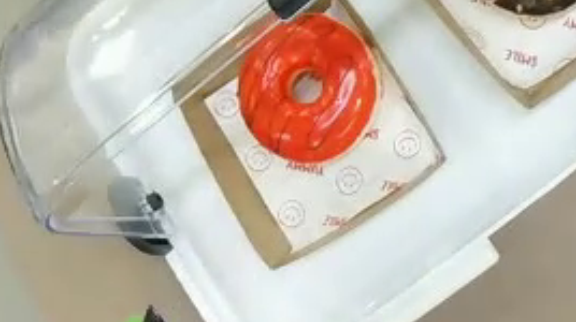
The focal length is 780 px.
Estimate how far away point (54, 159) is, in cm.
36.6
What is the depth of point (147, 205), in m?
0.490
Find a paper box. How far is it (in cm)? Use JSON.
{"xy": [536, 54], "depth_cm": 47.4}
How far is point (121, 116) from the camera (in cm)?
34.9
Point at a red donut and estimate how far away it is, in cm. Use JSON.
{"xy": [317, 48], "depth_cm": 48.2}
